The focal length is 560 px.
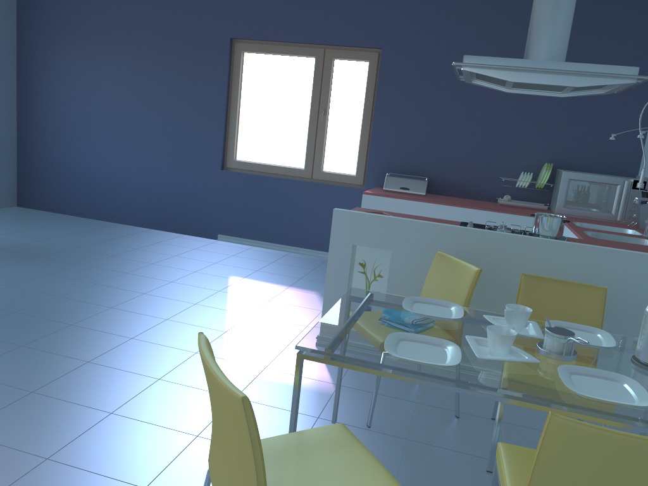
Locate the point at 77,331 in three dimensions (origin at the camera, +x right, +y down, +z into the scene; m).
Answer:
(-1.35, 0.48, 3.06)

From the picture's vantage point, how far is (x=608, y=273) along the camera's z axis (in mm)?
2730

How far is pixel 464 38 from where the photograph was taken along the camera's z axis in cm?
478

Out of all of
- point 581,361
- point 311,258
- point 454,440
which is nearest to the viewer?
point 581,361

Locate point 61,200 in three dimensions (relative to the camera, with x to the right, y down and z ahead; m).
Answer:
(-2.89, -0.46, 6.18)

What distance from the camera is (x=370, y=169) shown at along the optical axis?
5.18 m

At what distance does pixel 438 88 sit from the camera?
4.91 m

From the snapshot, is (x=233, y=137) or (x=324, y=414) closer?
(x=324, y=414)

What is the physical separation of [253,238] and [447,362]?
13.7 ft

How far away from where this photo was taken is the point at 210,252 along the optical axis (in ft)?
17.0

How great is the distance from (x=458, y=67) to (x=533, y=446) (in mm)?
1841

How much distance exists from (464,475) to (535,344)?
2.02 feet

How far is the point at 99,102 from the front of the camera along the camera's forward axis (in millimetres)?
5848

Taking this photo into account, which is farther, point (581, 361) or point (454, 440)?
point (454, 440)

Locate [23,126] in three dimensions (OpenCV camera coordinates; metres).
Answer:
(-3.29, -1.28, 6.15)

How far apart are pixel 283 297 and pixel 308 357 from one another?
241 centimetres

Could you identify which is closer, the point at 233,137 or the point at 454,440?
the point at 454,440

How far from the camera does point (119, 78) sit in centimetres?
574

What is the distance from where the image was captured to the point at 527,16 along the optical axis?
462 centimetres

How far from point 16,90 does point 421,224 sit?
5.22 m

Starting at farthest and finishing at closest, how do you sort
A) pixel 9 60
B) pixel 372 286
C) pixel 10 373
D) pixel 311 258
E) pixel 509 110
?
pixel 9 60
pixel 311 258
pixel 509 110
pixel 372 286
pixel 10 373

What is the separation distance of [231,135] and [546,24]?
3403mm

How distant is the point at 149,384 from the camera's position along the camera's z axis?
2.56 m
